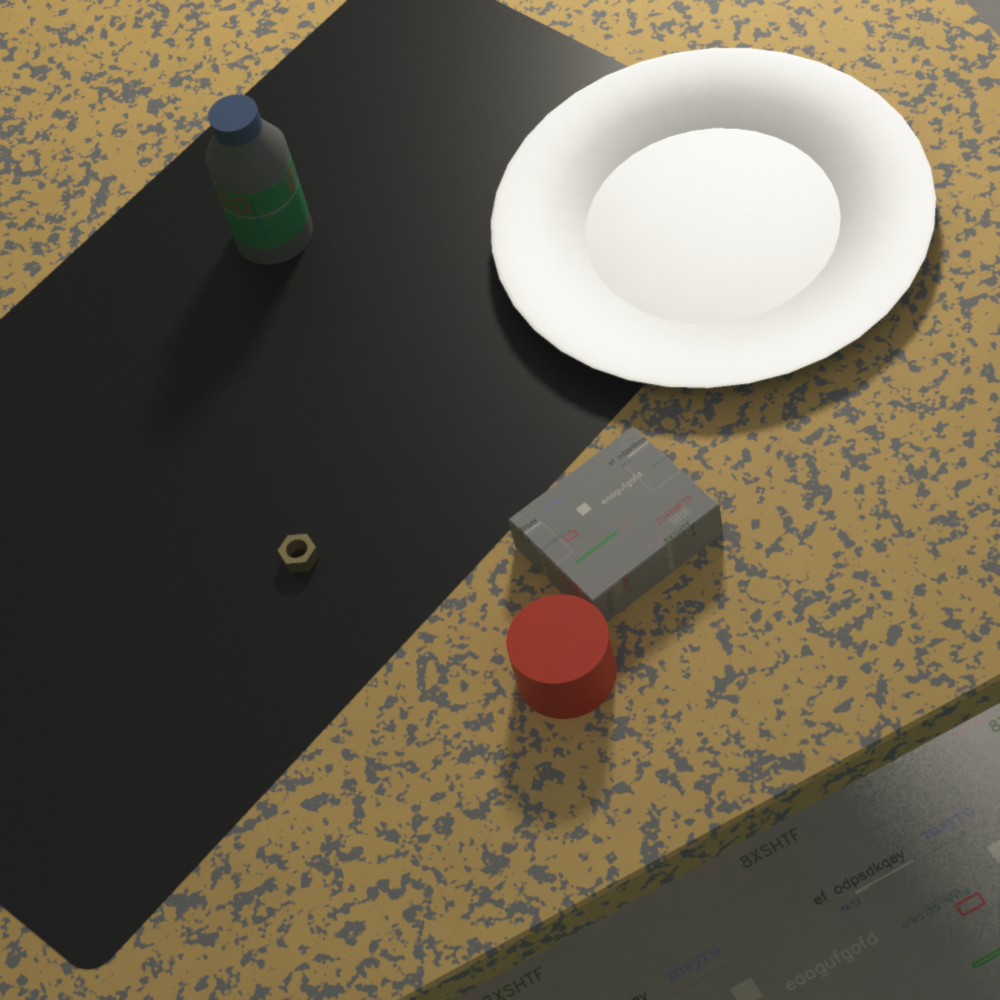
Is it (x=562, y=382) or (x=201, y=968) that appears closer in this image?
(x=201, y=968)

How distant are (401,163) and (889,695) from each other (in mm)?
495

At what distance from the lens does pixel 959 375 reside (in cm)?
139.1

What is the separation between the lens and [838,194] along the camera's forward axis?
4.836ft

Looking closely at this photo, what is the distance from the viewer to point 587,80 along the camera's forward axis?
1565mm

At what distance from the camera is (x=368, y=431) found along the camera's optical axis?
4.695 ft

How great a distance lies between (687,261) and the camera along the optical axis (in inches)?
57.58

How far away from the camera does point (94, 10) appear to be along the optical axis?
5.486 ft

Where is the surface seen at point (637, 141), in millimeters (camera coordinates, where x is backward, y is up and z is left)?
(-1521, 225, -86)

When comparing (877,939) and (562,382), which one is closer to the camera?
(562,382)

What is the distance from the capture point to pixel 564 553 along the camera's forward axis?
1.327 metres

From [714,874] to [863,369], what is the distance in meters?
0.668

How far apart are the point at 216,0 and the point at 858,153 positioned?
1.539 feet

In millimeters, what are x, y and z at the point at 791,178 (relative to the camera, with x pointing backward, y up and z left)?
(-1487, 198, -179)

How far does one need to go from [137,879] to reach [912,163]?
0.626m

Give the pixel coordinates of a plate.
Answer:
(713, 217)

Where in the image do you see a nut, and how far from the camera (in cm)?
(295, 545), 138.7 cm

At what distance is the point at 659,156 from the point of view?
151.3cm

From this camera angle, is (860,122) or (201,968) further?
(860,122)
